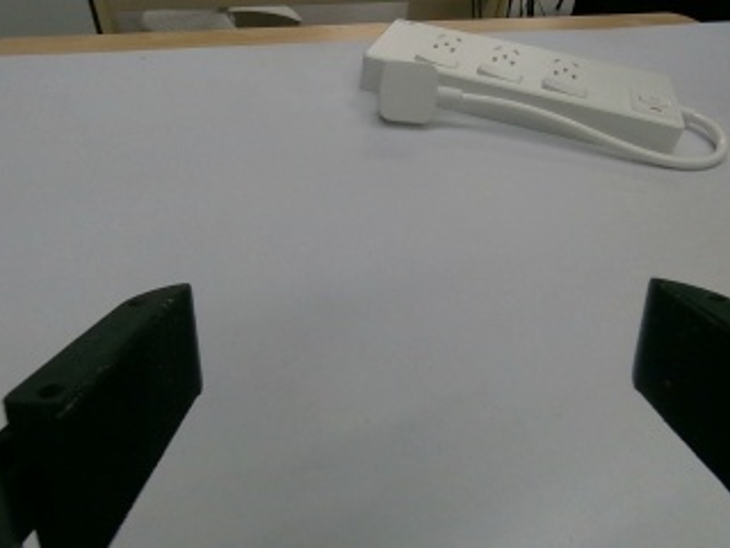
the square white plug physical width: 38mm
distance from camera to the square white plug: 312mm
